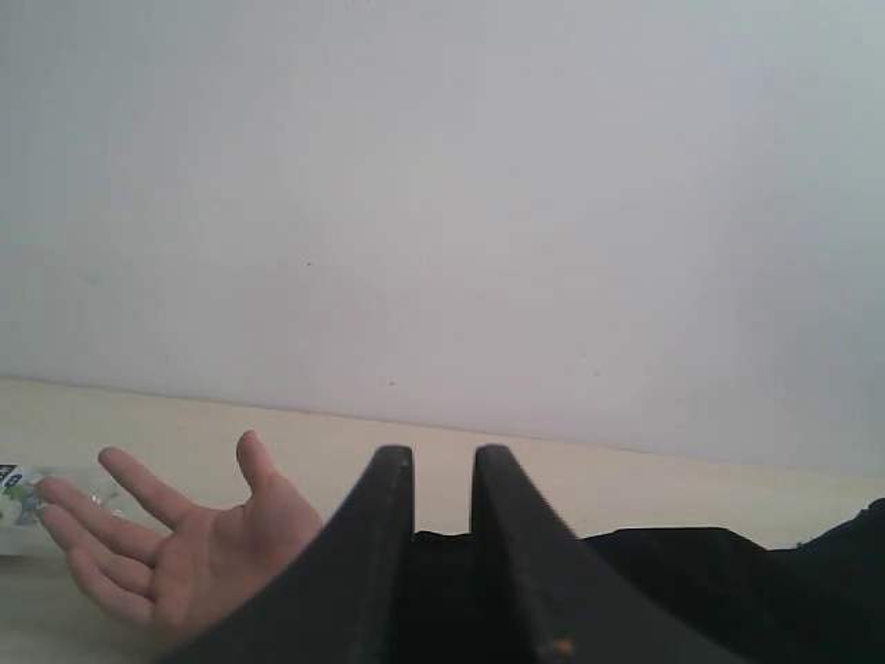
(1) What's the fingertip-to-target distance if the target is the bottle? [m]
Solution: around 0.450 m
